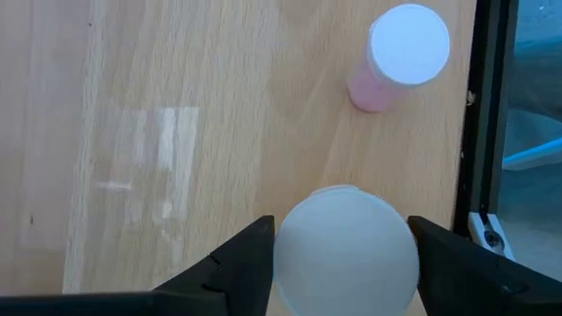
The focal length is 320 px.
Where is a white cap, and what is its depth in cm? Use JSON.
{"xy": [409, 34], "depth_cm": 10.0}
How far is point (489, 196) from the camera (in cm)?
20.4
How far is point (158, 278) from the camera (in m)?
0.163
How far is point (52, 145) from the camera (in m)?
0.201
